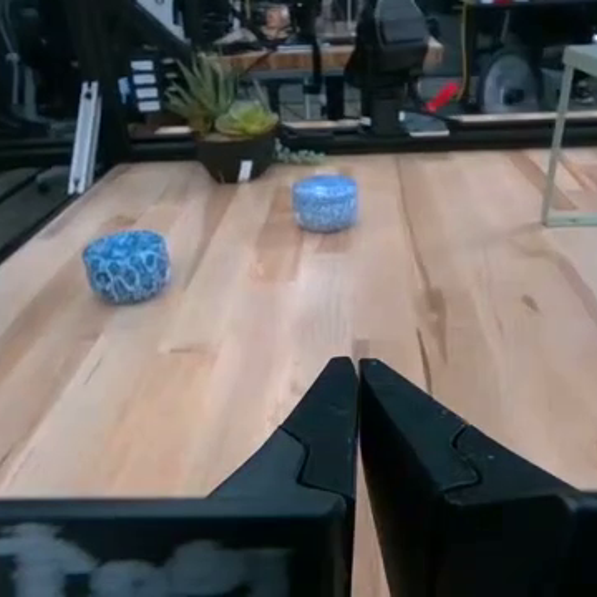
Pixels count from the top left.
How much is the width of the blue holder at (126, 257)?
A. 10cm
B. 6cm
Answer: B. 6cm
